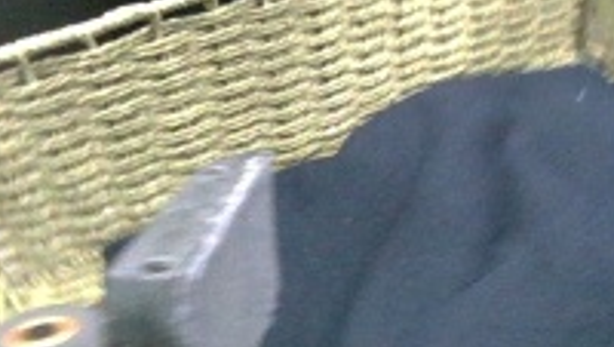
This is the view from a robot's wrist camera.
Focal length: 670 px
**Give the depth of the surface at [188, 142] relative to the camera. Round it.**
Its depth is about 35 centimetres.

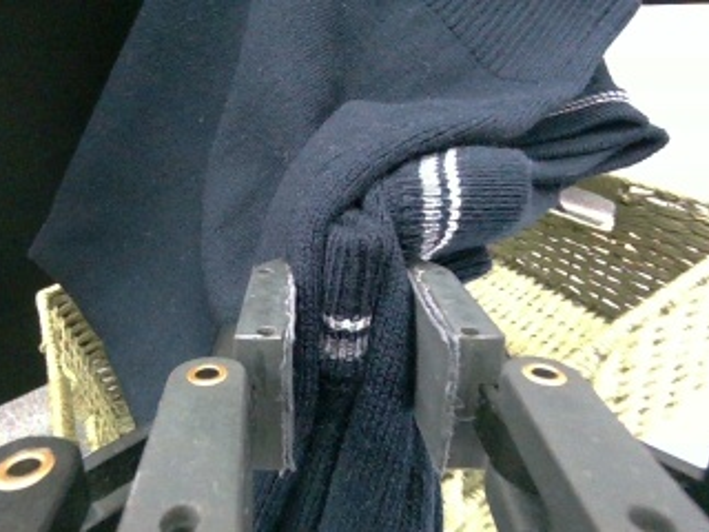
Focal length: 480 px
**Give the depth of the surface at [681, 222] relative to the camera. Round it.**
Its depth is about 32 centimetres.

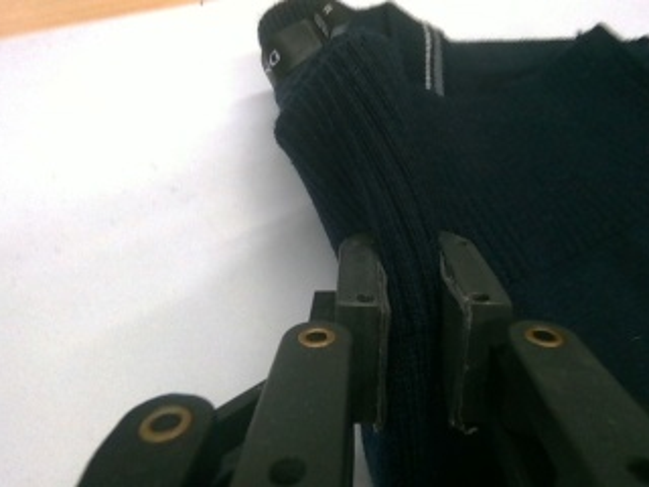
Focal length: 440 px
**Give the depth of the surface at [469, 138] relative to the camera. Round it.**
Its depth is about 15 centimetres.

